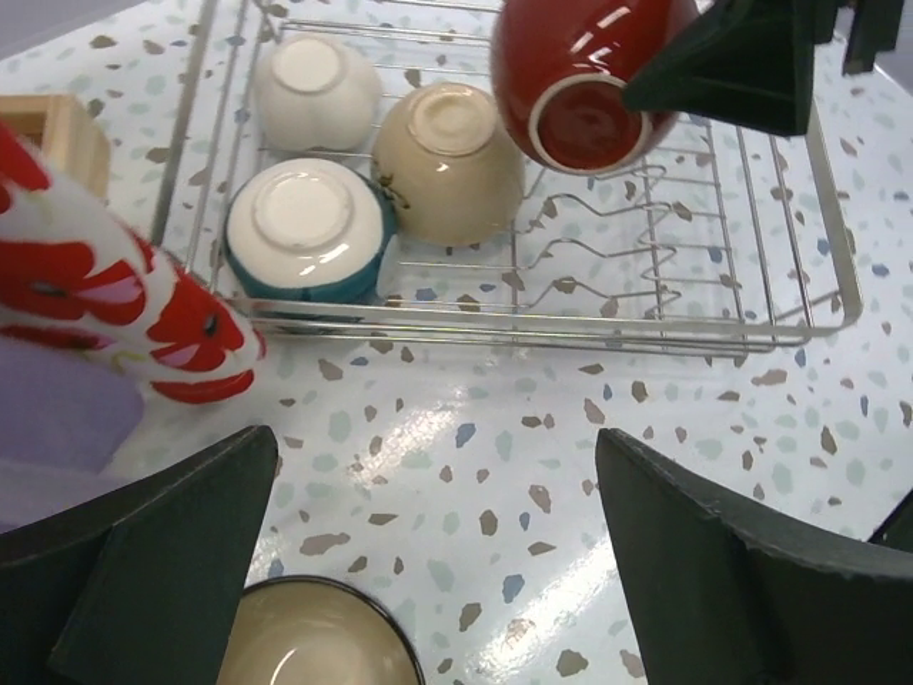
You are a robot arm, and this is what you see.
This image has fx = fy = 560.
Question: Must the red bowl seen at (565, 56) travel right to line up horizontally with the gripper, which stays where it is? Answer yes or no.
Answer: no

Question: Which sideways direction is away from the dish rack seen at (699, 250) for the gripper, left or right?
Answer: left

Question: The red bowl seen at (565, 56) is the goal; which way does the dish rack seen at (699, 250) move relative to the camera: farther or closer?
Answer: closer

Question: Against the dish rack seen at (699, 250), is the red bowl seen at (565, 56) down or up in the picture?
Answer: up

